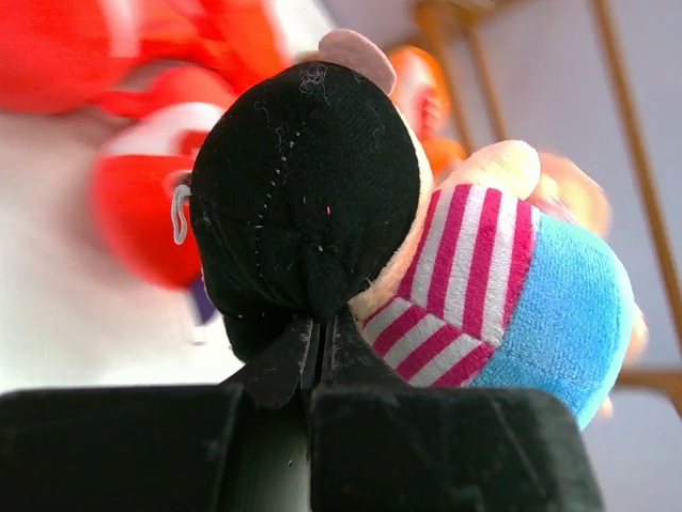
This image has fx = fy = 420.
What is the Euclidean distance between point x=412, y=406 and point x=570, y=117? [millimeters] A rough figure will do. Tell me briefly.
Around 586 millimeters.
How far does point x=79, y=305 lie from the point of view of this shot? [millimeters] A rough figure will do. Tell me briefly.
Close to 273 millimeters.
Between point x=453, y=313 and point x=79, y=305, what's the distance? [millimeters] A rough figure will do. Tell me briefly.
Around 254 millimeters.
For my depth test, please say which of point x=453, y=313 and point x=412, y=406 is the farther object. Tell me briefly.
I think point x=453, y=313.
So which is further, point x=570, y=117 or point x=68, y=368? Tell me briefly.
That would be point x=570, y=117.
